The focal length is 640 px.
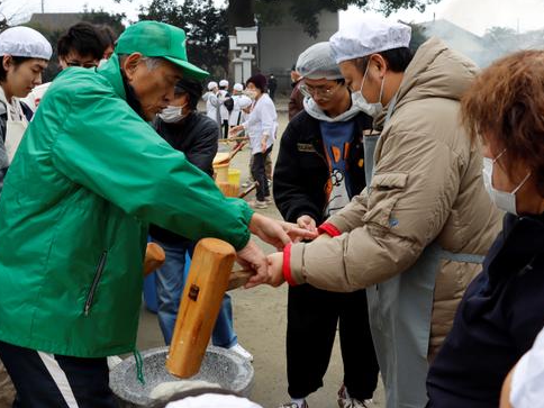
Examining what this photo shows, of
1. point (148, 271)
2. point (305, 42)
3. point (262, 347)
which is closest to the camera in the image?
point (148, 271)

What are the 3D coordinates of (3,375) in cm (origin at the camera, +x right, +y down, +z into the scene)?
(-138, 89, 324)

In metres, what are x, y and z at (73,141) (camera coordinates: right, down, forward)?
(-0.63, -0.20, 2.00)

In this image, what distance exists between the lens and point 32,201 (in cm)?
207

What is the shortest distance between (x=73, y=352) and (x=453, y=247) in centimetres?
137

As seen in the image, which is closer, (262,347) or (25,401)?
(25,401)

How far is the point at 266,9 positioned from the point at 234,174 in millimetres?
29033

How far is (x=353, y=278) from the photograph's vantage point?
2.34 m

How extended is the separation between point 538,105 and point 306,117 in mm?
2306

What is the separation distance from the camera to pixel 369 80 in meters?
2.64

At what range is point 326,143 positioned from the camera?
139 inches

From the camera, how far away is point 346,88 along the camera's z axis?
3.43 m

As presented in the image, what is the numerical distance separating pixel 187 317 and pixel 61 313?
41cm

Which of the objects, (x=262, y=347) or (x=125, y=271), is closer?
(x=125, y=271)

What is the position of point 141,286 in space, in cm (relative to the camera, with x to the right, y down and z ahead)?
(-47, 29, 225)

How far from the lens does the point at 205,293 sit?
79.8 inches

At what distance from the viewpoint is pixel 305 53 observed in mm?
3393

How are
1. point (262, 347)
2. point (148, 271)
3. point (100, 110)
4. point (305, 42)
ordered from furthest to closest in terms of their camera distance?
point (305, 42)
point (262, 347)
point (148, 271)
point (100, 110)

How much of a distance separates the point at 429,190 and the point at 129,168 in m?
1.01

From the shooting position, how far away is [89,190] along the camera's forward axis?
2.04 meters

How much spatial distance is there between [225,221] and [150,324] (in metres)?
3.22

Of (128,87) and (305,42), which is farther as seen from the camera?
(305,42)

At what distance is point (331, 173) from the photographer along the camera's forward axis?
3544mm
